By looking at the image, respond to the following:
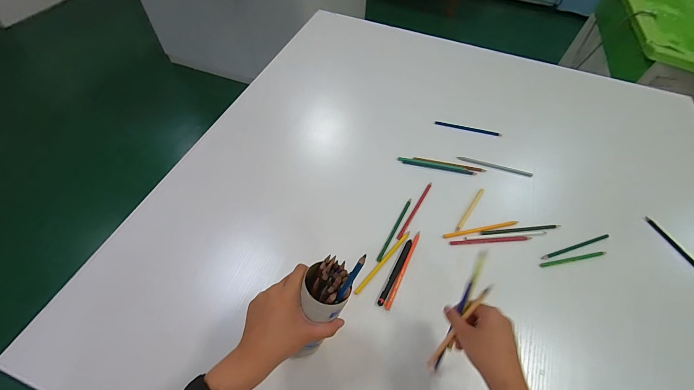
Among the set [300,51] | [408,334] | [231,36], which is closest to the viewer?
[408,334]

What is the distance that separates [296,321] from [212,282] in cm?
38.0

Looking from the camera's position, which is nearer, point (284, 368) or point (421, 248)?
point (284, 368)

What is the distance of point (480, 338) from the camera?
37.3 cm

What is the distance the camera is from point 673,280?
63.6 cm

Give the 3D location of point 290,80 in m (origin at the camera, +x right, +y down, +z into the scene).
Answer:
(-0.159, -0.321, 0.860)

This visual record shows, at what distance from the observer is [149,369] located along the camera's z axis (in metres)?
0.567

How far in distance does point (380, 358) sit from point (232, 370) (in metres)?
0.241

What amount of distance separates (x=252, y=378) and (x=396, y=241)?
0.346 meters

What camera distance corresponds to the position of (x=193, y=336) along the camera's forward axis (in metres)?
0.622

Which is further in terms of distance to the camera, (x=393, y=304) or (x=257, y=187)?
(x=257, y=187)

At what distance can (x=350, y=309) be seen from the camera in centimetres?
51.7

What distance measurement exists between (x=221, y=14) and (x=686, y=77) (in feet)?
8.154

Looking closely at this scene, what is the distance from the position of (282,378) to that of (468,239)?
1.355 feet

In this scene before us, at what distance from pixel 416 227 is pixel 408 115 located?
1.193ft

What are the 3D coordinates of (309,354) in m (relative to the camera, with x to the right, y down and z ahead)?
(-0.058, 0.246, 0.472)

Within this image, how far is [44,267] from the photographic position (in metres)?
1.441

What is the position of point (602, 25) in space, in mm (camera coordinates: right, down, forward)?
(1625, -1075, 1941)

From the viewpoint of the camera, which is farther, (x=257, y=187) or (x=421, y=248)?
(x=257, y=187)

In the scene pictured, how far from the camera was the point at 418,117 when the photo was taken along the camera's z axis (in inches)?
32.90

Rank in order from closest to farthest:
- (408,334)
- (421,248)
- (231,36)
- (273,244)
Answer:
(408,334), (421,248), (273,244), (231,36)

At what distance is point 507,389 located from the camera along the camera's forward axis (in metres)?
0.325

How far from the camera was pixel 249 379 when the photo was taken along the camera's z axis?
33.2 centimetres
